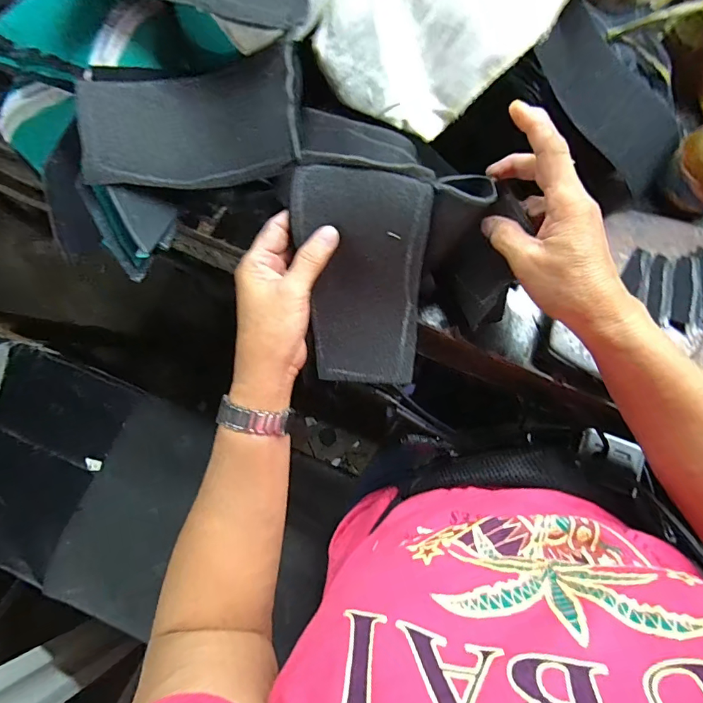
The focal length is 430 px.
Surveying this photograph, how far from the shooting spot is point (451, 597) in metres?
0.21

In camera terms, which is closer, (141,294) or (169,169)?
(169,169)

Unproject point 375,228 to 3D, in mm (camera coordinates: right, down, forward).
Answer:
(18, -92, 321)

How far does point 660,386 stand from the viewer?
277mm

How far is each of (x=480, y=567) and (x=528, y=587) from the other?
24 millimetres

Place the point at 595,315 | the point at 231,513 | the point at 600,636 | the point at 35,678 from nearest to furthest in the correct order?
the point at 600,636, the point at 595,315, the point at 231,513, the point at 35,678

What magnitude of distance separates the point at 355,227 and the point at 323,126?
0.335 feet

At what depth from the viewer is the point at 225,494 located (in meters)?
0.31

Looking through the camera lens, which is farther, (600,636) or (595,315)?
(595,315)

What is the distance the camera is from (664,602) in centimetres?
20.6

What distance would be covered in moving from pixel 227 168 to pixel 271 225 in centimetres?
7.6

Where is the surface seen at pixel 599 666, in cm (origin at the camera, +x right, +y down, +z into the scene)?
(10.3, 13.0, 18.2)

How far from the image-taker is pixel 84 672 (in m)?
0.73

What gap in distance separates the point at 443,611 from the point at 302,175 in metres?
0.29

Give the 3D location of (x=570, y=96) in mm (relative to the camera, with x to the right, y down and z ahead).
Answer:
(185, -215, 355)

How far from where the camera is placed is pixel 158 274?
3.226 ft

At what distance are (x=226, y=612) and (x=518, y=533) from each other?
0.20 meters

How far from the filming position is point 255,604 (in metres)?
0.32

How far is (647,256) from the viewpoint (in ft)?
1.28

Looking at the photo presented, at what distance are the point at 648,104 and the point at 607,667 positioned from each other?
425mm

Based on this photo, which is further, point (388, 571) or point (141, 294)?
point (141, 294)

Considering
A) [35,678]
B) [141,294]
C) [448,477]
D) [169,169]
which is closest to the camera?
[169,169]

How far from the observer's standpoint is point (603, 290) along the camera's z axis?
27.7 cm
